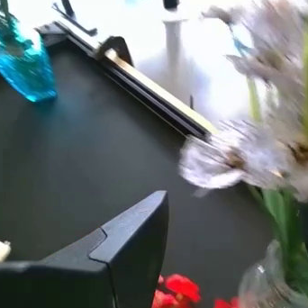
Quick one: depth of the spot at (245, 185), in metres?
It's about 0.371 m away.

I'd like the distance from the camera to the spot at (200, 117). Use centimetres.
44.6 cm or so.

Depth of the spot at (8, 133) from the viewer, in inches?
It's about 19.6 in away.

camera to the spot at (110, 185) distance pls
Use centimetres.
Close to 40.4 cm.

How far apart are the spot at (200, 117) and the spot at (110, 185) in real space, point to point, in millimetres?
Somewhere around 166 mm.

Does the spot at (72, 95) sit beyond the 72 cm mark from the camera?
Nope

